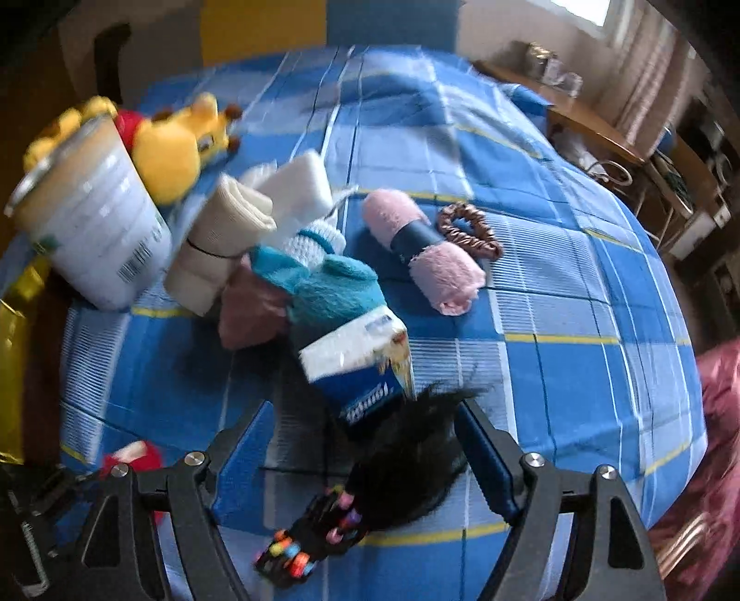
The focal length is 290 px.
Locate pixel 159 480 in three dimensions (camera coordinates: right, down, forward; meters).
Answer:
(-0.061, 0.047, 0.058)

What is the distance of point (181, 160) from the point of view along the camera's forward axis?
212mm

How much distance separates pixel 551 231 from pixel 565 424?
0.22 meters

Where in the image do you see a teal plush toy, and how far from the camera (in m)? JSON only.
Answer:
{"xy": [338, 291], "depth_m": 0.150}

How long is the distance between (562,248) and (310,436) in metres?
0.32

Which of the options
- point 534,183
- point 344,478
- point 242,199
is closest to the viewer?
point 242,199

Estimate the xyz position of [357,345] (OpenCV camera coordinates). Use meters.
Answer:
(-0.003, 0.010, 0.129)

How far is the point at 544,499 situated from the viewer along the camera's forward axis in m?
0.05

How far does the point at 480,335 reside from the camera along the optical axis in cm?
21.2

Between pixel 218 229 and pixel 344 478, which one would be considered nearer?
pixel 218 229

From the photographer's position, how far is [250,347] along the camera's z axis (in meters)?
0.20

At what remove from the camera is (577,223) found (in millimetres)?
280

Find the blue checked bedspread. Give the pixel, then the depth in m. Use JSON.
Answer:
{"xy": [578, 287], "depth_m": 0.238}

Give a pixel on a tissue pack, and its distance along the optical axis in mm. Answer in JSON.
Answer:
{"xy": [361, 365], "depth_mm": 126}

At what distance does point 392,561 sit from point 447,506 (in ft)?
0.17

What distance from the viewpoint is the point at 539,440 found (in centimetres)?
17.2

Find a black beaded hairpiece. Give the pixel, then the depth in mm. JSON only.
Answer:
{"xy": [407, 467], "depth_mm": 124}

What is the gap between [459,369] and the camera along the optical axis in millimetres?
199

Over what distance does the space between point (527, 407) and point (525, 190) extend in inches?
10.73

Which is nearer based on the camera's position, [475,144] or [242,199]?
[242,199]

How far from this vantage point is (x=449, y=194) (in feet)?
0.90
